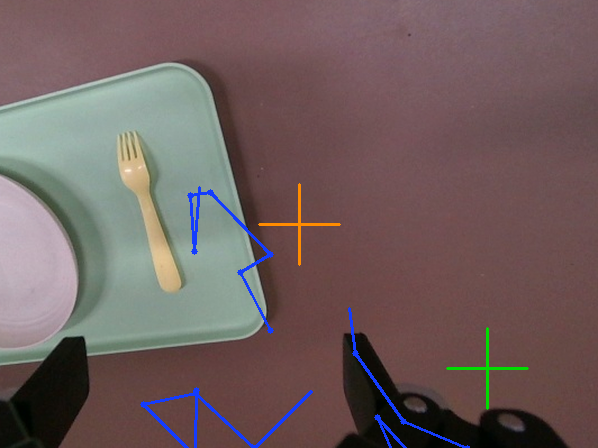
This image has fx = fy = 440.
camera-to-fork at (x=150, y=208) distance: 16 inches
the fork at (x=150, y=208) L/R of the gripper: left
